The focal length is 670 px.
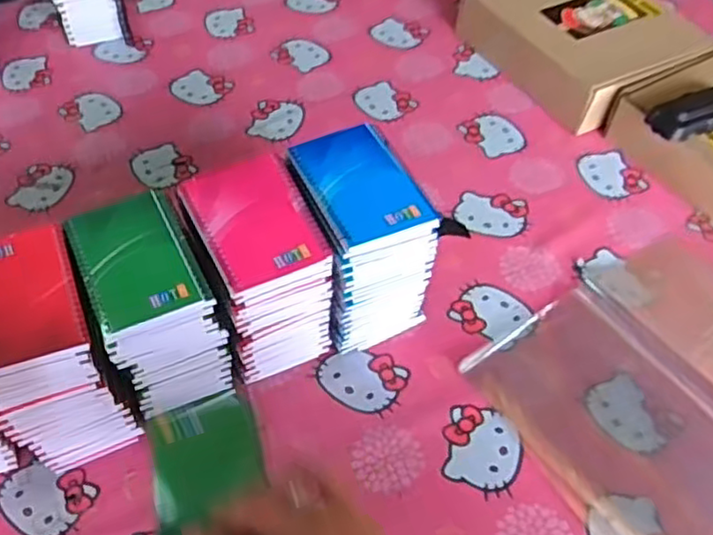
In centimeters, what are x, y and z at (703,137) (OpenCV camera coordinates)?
(39.2, -14.7, 83.9)

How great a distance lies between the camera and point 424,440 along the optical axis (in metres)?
0.64

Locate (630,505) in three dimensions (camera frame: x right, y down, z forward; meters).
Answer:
(0.238, 0.211, 0.618)

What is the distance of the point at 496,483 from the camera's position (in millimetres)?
621

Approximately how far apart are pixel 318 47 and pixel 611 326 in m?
0.59

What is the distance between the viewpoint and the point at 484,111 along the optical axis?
0.97 m

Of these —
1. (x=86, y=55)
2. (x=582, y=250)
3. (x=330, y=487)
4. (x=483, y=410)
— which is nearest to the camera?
(x=330, y=487)

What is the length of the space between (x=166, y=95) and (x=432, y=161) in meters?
0.39

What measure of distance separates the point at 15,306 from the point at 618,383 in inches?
22.65

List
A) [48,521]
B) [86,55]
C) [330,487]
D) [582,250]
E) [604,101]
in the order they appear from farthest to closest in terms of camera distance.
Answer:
[86,55] → [604,101] → [582,250] → [48,521] → [330,487]

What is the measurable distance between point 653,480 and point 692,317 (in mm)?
211

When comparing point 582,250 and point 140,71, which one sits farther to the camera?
point 140,71

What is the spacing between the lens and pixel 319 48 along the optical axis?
104.2cm

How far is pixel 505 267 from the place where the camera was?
2.567ft

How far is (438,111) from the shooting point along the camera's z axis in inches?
37.60

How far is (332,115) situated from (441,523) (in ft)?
1.84

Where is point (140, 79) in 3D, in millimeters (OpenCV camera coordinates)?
(-323, -281, 972)

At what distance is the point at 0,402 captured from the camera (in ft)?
1.57

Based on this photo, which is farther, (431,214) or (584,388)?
(584,388)

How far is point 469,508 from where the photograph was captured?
604 millimetres

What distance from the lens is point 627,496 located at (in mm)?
623

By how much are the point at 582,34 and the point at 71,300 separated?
0.79 metres

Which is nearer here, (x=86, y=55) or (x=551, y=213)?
(x=551, y=213)
